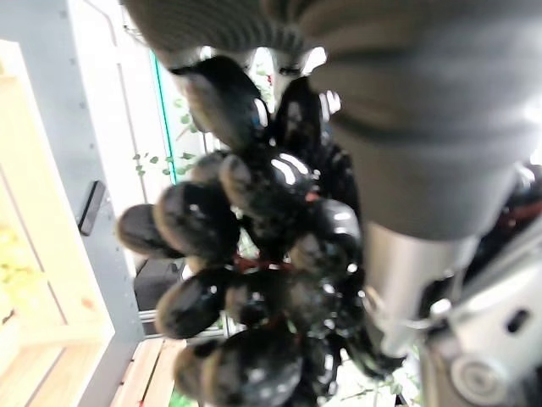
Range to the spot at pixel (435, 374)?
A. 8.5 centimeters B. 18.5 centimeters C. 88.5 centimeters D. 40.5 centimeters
A
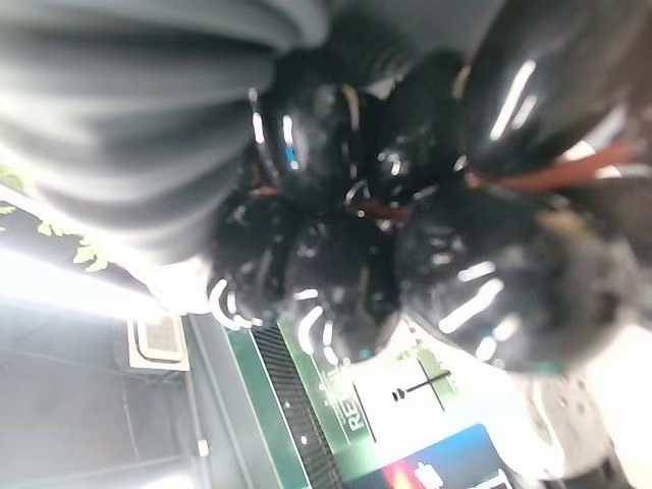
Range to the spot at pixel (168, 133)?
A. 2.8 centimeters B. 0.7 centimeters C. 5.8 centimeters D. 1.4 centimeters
C
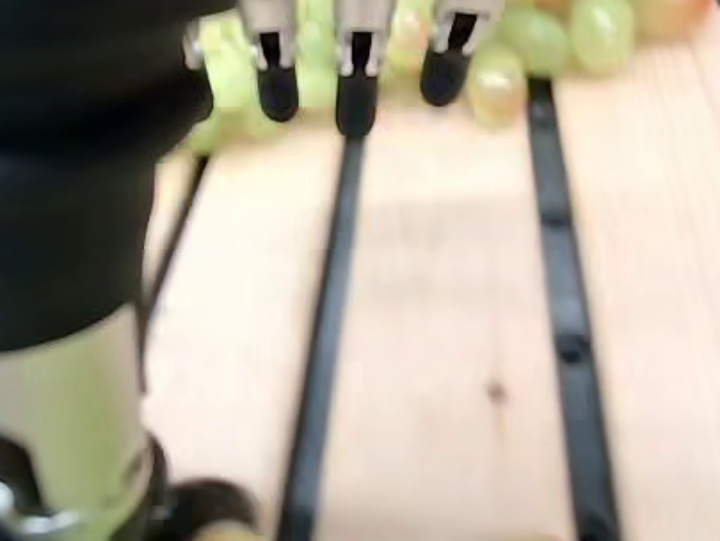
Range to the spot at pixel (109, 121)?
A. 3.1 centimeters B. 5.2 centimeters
B
